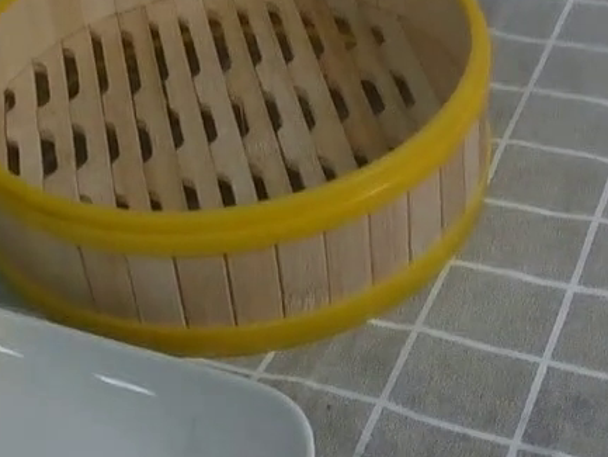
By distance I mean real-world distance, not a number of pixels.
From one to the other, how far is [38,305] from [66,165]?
6.2 centimetres

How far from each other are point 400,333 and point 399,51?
0.469 feet

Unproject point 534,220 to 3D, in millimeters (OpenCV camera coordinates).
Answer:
(92, -3, 519)

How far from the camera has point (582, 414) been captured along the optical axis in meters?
0.443

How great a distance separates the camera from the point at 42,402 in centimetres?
45.6

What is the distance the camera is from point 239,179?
504mm

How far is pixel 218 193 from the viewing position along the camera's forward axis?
500 mm

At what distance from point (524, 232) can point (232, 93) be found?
0.139 m

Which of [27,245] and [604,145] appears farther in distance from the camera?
[604,145]

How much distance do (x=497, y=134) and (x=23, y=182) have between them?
216 mm

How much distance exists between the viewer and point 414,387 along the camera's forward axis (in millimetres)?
457

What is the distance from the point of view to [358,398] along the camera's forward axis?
452 millimetres

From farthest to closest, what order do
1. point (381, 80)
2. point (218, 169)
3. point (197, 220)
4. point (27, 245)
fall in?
point (381, 80), point (218, 169), point (27, 245), point (197, 220)

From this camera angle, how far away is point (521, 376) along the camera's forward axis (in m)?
0.458

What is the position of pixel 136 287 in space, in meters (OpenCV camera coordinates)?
(-0.060, 0.021, 0.456)

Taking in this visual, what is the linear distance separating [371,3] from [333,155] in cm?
10.6

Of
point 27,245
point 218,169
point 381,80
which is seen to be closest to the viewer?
point 27,245

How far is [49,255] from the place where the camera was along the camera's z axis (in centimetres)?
46.2

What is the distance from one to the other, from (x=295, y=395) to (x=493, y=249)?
4.24 inches

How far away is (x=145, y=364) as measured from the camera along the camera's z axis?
0.446 metres

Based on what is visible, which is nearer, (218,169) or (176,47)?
(218,169)

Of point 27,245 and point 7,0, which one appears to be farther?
point 7,0

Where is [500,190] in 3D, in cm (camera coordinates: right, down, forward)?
(8.1, -1.6, 53.5)
